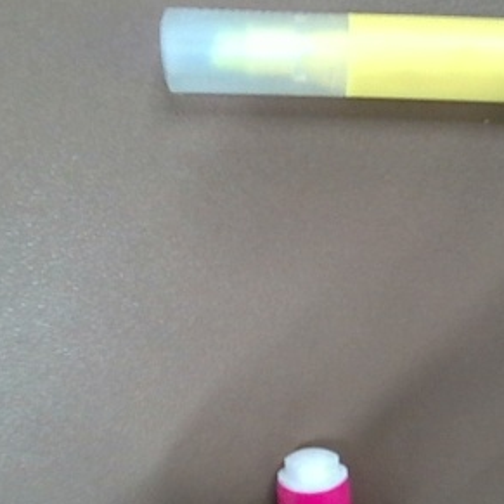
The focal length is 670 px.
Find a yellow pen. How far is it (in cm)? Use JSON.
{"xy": [231, 52], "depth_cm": 12.7}
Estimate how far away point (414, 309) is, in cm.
14.7
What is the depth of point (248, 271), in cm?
14.3
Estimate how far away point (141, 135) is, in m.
0.14
